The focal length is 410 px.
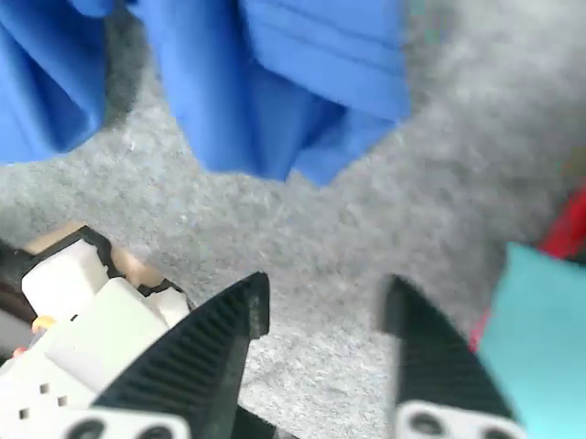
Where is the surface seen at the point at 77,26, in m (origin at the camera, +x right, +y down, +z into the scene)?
(-0.076, -0.066, 0.140)

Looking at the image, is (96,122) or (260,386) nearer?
(96,122)

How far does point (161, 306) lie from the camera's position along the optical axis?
9.16 inches

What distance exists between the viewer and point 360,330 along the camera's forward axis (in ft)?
0.706

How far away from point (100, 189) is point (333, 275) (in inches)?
4.78

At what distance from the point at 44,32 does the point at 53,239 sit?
141 millimetres

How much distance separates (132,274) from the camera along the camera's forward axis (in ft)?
0.794

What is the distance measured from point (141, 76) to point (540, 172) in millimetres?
152

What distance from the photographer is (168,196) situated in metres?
0.194

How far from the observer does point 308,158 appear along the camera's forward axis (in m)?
0.153

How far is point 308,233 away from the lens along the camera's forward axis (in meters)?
0.186

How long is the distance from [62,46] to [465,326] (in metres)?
0.199

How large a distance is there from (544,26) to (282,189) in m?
0.105

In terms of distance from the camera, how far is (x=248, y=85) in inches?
4.61

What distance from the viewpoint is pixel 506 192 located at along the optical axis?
0.152 metres

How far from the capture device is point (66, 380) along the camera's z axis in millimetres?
175

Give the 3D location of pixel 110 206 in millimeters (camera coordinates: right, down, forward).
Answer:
(-96, -7, 208)

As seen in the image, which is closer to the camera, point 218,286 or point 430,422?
point 430,422

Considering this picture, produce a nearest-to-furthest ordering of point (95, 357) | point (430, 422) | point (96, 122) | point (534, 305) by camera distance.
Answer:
point (430, 422)
point (534, 305)
point (96, 122)
point (95, 357)

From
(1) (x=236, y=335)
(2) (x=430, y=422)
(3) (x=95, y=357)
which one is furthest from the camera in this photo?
(3) (x=95, y=357)

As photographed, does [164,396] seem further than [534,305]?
No

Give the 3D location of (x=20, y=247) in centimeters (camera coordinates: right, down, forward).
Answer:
(-16.8, 1.6, 24.8)

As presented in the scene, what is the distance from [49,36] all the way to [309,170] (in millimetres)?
96
